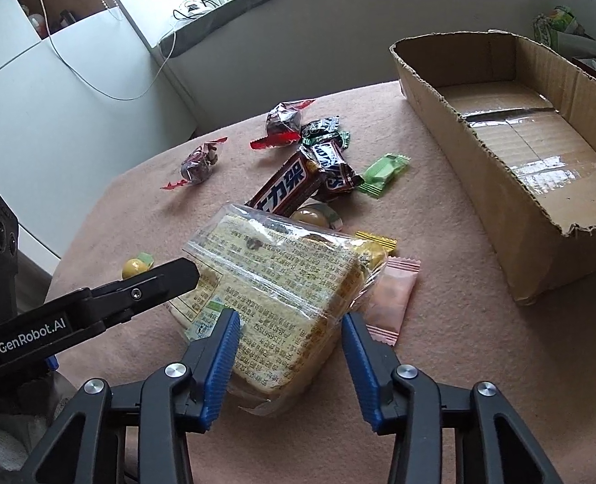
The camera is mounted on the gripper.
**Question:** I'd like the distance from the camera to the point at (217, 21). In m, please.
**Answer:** approx. 0.552 m

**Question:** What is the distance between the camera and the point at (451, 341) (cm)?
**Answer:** approx. 11.8 cm

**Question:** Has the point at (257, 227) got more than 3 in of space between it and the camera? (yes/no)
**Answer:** yes

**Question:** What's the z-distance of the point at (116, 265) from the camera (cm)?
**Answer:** approx. 27.5 cm

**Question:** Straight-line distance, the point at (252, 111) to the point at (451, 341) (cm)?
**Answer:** approx. 83.6 cm

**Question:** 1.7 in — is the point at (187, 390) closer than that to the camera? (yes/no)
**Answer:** no

